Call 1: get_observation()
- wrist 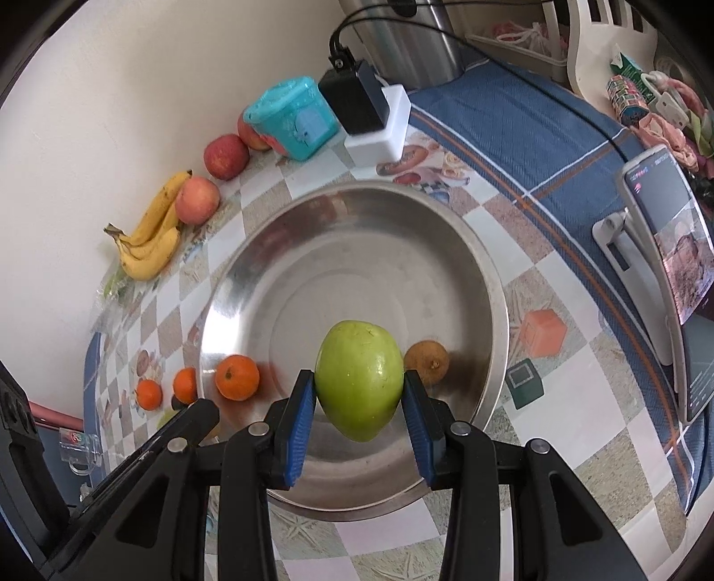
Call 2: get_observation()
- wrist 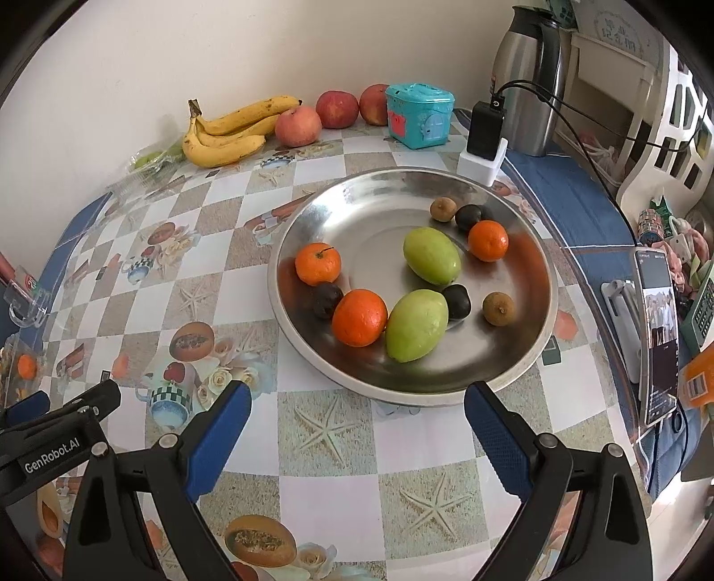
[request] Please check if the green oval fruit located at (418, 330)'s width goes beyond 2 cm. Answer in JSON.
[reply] {"value": true}
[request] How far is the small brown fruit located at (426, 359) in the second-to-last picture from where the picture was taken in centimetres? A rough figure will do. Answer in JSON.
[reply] {"value_cm": 14}
